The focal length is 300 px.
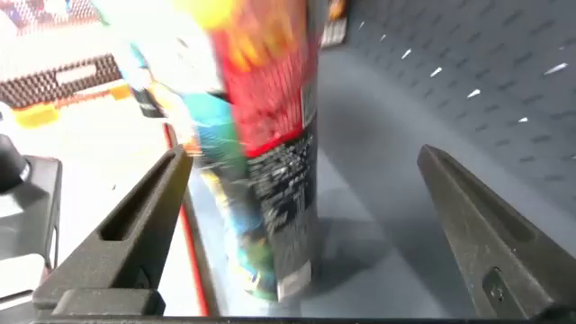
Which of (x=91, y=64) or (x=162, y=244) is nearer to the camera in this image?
(x=162, y=244)

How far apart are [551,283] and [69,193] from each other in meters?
0.611

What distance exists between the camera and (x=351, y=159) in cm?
33.0

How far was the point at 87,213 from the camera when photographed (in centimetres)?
47.2

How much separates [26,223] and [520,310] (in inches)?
22.53

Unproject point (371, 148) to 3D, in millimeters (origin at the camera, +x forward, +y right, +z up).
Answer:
(342, 97, 15)

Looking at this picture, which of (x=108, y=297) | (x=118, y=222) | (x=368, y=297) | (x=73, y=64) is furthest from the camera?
(x=73, y=64)

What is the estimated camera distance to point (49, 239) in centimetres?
41.9

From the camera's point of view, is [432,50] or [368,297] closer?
[368,297]

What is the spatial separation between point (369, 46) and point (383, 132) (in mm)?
159

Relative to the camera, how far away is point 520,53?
256 mm

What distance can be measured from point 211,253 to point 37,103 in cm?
64.0

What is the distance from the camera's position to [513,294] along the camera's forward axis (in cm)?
7.2

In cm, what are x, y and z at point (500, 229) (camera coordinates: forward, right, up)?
(7.9, 5.8, -1.9)

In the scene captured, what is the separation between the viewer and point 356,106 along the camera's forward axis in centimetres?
39.8

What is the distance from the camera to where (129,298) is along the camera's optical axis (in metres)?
0.061

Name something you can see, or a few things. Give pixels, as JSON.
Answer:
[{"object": "can", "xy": [269, 154]}]

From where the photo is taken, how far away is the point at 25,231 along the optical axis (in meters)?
0.421
